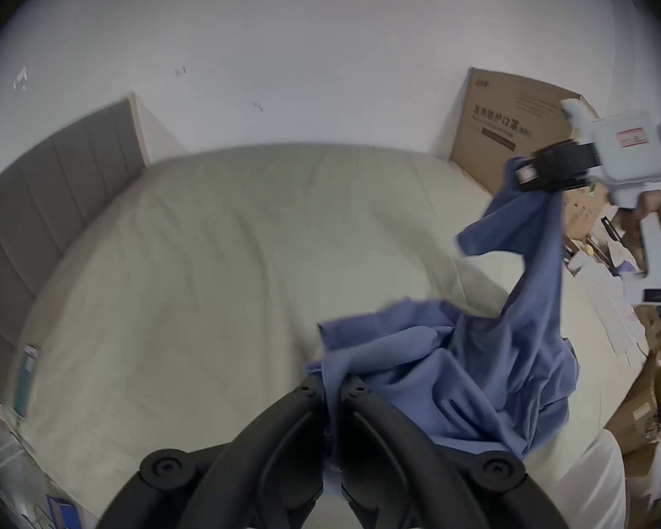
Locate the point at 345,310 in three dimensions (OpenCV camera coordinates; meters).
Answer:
(0.020, 0.064, 0.317)

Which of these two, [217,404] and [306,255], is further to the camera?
[306,255]

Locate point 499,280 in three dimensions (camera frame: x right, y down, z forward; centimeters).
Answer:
(33.7, 2.7, 38.1)

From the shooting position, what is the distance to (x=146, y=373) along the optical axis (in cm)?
22.1

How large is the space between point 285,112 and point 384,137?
17.72 inches

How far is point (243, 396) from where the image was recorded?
0.730 ft

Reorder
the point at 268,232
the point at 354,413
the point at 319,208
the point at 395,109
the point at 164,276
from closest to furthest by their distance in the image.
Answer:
the point at 354,413
the point at 164,276
the point at 268,232
the point at 319,208
the point at 395,109

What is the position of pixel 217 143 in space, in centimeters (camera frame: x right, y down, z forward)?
(-51.0, -55.1, 87.3)

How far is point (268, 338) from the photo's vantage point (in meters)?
0.280

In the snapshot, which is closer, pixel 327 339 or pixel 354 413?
pixel 354 413

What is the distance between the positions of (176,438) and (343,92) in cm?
112.3

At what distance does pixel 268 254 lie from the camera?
39.0cm

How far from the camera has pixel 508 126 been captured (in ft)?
1.915

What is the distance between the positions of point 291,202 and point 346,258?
0.218 meters

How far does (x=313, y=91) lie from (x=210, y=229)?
2.434ft

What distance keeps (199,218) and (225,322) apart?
0.299 m

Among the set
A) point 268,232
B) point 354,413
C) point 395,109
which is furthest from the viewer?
point 395,109

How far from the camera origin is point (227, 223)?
1.484ft

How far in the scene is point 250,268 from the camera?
36.4 cm

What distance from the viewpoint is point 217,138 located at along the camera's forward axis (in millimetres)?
857

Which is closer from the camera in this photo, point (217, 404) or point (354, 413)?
point (354, 413)

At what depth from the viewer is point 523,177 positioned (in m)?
0.221

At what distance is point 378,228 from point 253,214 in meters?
0.268
